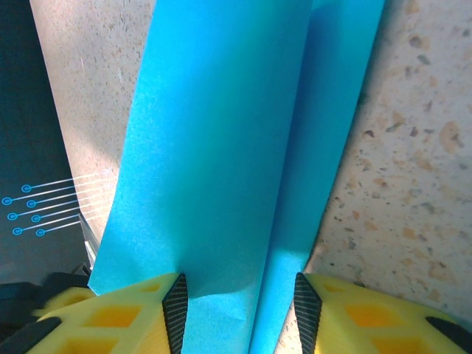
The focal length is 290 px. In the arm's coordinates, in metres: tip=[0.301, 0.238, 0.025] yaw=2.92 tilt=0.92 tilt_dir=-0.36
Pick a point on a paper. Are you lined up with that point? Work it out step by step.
Paper: at (214, 147)
Spot straight below the gripper: (267, 272)
Error right in the image ≈ -0.009 m
Error up in the image ≈ 0.045 m
Image right, in the arm's axes = (cos(yaw), sin(yaw)) = (cos(2.92), sin(2.92)) = (-0.976, 0.220)
Image up, in the arm's axes = (-sin(yaw), cos(yaw)) = (-0.220, -0.976)
Move = error right × image right + error up × image up = -0.009 × (-0.976, 0.220) + 0.045 × (-0.220, -0.976) = (-0.001, -0.046) m
Goal = tip + move = (0.301, 0.238) + (-0.001, -0.046) = (0.300, 0.192) m
Length of the move = √((-0.001)² + (-0.046)²) = 0.046 m
Lined up (within 0.02 m)? 0.046 ≥ 0.02, so no
